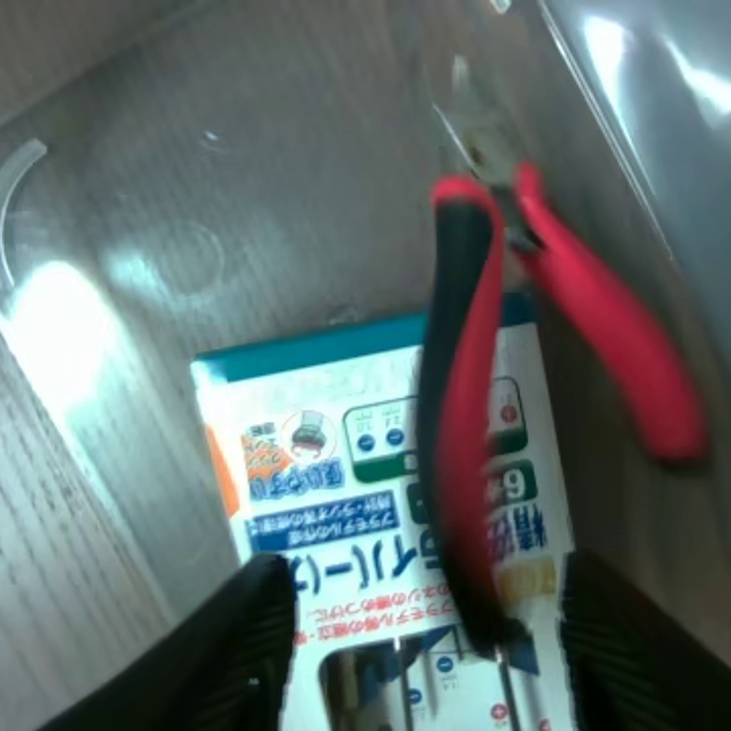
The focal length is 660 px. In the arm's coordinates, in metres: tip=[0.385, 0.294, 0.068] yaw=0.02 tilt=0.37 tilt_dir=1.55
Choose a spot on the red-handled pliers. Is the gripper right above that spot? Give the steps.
Red-handled pliers: at (492, 210)
Going straight down, the gripper lands at: (413, 513)
Error right in the image: about 0.018 m
Error up in the image: about 0.067 m
Image right, in the arm's axes = (cos(yaw), sin(yaw)) = (cos(0.02), sin(0.02)) = (1.000, 0.020)
Image up, in the arm's axes = (-sin(yaw), cos(yaw)) = (-0.020, 1.000)
Move = error right * image right + error up * image up = 0.018 * (1.000, 0.020) + 0.067 * (-0.020, 1.000) = (0.017, 0.067) m
New position = tip + move = (0.385, 0.294) + (0.017, 0.067) = (0.402, 0.361) m
Length of the move = sqrt(0.017^2 + 0.067^2) = 0.069 m
Lined up (within 0.02 m)? 0.069 >= 0.02, so no
